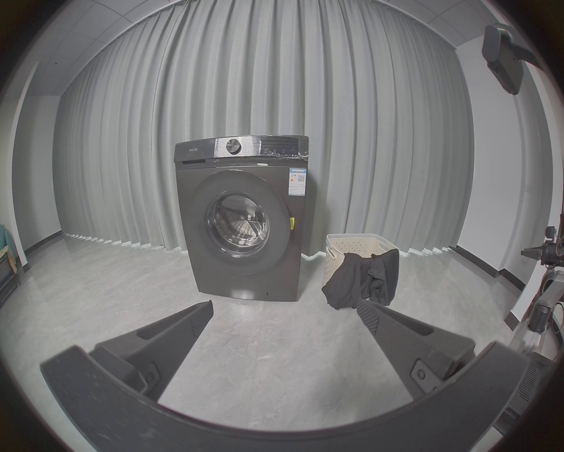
Less than 80 centimetres between the lens and the surface at (275, 360)? Write 1 for yes and 0 for no.
1
What's the camera's distance to the basket at pixel (358, 243)? Report lengths in cm. No need to be exact.
From the lens, the basket at pixel (358, 243) is about 92 centimetres away.
Guess how far the washing machine at pixel (241, 217) is from the lens. Report lengths in cm. No need to be exact.
Relative to the camera, the washing machine at pixel (241, 217) sits at a depth of 74 centimetres.
Which one is closer up, the surface at (174, 146) or the surface at (245, 307)?
When the surface at (174, 146) and the surface at (245, 307) are compared by distance to the camera, the closer is the surface at (245, 307).
